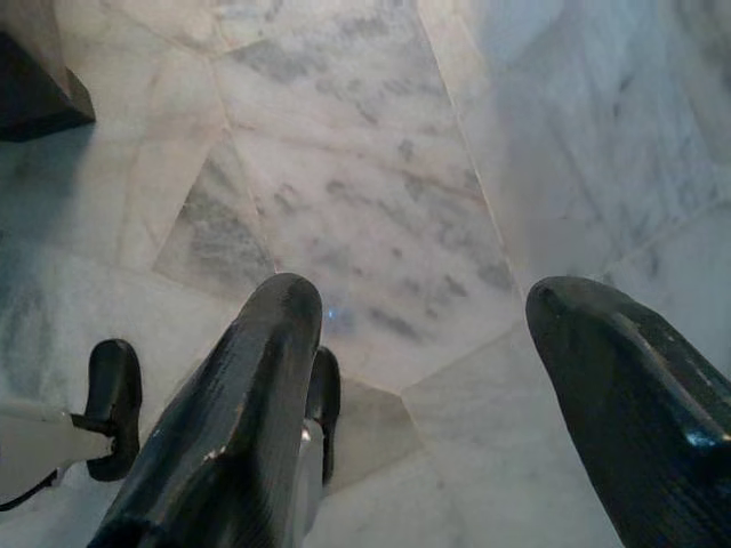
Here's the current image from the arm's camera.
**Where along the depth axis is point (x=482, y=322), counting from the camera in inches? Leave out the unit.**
26

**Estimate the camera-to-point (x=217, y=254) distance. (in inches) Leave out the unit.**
26

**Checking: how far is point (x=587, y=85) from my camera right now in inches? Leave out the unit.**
26

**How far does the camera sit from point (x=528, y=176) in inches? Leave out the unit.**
26

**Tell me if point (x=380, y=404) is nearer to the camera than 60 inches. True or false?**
true

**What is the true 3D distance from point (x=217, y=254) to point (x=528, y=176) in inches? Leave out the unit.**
18

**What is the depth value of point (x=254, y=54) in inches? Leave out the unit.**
26

